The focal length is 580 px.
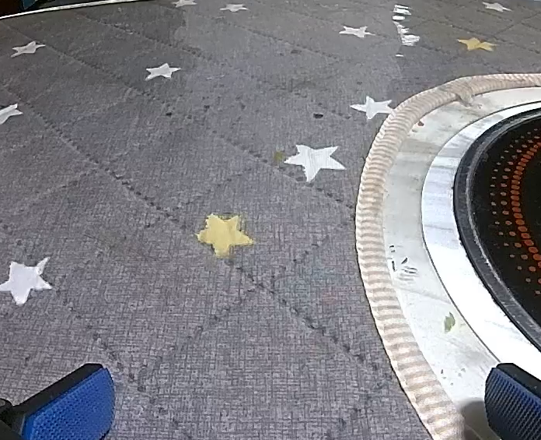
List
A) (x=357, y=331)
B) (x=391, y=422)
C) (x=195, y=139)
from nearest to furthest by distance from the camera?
(x=391, y=422), (x=357, y=331), (x=195, y=139)

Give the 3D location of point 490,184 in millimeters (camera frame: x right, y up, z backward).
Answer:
(88, 15, -220)

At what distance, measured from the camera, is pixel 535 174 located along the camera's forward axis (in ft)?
0.737

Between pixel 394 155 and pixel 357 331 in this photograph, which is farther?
pixel 394 155

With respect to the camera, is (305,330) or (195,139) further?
(195,139)

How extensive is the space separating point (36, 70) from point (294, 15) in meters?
0.176

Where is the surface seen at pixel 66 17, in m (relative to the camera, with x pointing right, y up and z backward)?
(-0.164, 0.161, -0.423)

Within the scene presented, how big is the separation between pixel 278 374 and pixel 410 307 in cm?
4.7

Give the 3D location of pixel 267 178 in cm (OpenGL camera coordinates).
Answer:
(-0.1, 1.6, -22.0)

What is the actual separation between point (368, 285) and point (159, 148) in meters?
0.115

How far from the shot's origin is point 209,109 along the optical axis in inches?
10.60

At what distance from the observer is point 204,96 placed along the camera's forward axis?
282mm

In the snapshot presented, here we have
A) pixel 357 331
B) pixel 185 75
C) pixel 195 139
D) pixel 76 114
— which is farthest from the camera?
pixel 185 75

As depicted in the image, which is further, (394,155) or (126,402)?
(394,155)

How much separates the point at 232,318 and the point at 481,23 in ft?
1.019

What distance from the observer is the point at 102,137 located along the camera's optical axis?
0.833 feet

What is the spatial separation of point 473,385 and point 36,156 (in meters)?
0.202

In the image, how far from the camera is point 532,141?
0.812 feet

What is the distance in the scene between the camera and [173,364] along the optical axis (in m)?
0.150

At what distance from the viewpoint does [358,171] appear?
0.731ft

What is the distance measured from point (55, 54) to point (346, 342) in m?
0.291

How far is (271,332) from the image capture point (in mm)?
159

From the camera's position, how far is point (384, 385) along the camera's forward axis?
0.468 feet
